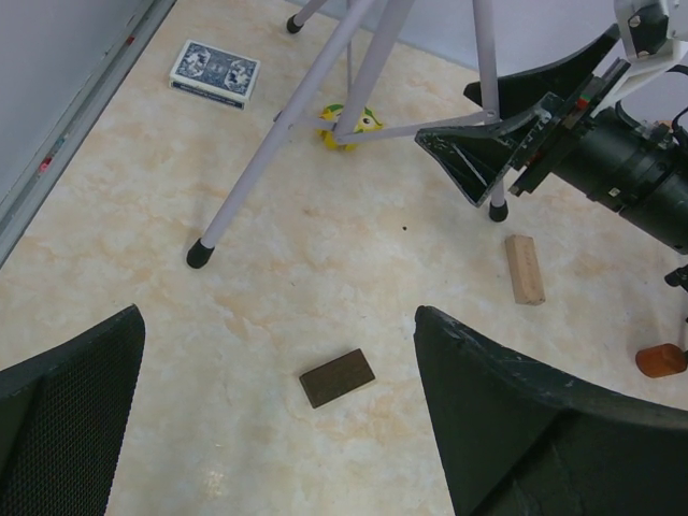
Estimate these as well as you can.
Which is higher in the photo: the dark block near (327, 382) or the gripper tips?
the gripper tips
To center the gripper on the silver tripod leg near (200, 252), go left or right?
left
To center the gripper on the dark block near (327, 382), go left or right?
right
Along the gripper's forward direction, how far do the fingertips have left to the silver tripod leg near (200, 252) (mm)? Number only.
193
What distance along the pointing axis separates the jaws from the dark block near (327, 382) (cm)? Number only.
9.4
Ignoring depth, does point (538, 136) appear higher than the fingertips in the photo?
yes
